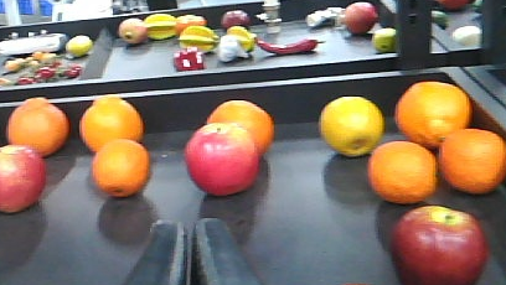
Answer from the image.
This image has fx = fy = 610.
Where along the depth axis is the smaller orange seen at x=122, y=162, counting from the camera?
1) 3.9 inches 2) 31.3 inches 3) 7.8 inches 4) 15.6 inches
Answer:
2
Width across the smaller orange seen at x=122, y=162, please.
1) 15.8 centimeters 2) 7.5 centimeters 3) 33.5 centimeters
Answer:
2
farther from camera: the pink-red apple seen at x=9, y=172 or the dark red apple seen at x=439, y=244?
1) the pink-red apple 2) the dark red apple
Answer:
1
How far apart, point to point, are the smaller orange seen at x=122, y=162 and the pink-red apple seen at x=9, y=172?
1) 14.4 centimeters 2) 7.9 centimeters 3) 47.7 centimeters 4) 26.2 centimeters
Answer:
1
